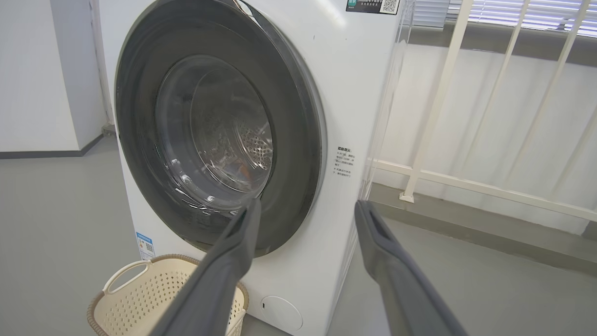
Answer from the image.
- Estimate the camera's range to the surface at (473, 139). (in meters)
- 0.998 m
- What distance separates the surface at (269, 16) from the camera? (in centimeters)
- 33.6 cm
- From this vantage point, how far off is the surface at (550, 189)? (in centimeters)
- 93.7 cm
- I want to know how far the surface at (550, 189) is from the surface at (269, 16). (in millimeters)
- 1286 mm
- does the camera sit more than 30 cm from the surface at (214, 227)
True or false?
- True
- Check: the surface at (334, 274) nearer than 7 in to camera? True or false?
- False
